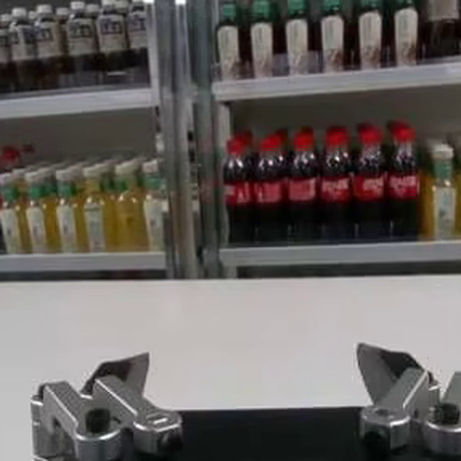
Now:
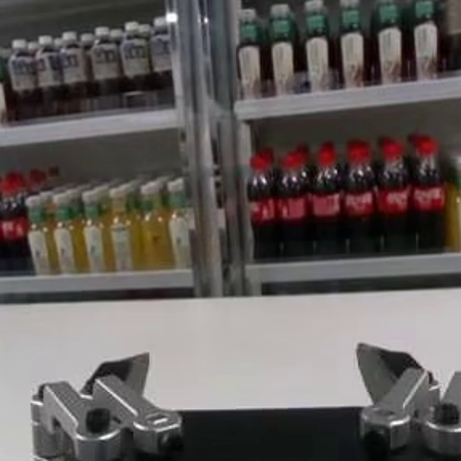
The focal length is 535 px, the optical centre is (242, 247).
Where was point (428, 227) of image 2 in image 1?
[402, 214]
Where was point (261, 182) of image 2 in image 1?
[237, 165]
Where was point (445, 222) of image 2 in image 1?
[420, 210]
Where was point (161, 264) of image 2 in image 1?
[134, 245]
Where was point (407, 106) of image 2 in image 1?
[385, 93]
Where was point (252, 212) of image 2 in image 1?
[228, 195]
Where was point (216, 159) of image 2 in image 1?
[192, 141]
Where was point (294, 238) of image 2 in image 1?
[269, 222]
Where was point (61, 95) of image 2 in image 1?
[35, 70]
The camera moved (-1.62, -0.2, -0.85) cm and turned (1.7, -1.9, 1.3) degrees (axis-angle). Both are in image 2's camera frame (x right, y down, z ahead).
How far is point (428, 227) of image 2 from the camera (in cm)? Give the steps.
In image 1: (402, 214)
Lens distortion: small
Without the rotation = (402, 214) rotated by (-1.7, 1.9, -1.3) degrees = (421, 226)
Parallax in x = 421 - 428 = -7 px, too small to triangulate
Estimated depth ≈ 112.1 cm
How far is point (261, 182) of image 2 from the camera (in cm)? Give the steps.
In image 1: (237, 165)
Lens distortion: small
Without the rotation = (237, 165) rotated by (-1.7, 1.9, -1.3) degrees = (253, 181)
Parallax in x = 253 - 261 = -8 px, too small to triangulate
Estimated depth ≈ 116.0 cm
